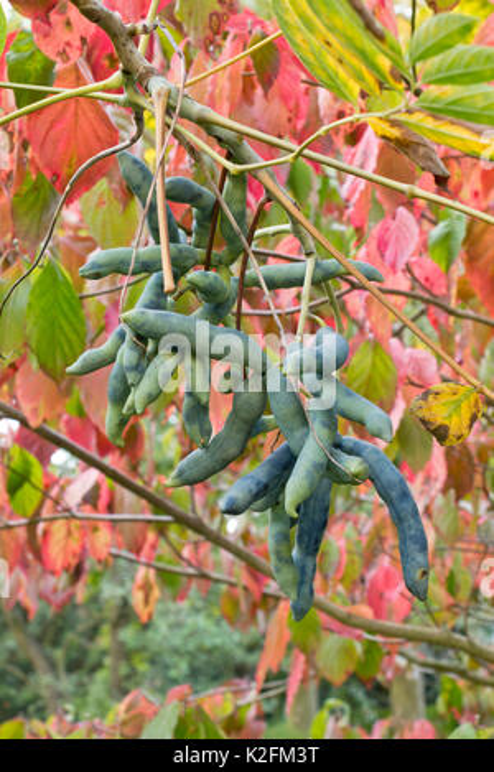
* **depth to the thin twig @ <162, 186> (centimeters):** 66.2
* **the cluster of sausage-shaped fruit distance to camera (centimeters):** 66.9
* **lens-to-spot at pixel <280, 529> distance (centimeters):** 68.0
* **camera-to-blue-green seed pod @ <397, 511> distance (centimeters):** 65.1
* **3D dist the cluster of sausage-shaped fruit @ <246, 420> to the spot at pixel <280, 529> (centimeters):** 6.1
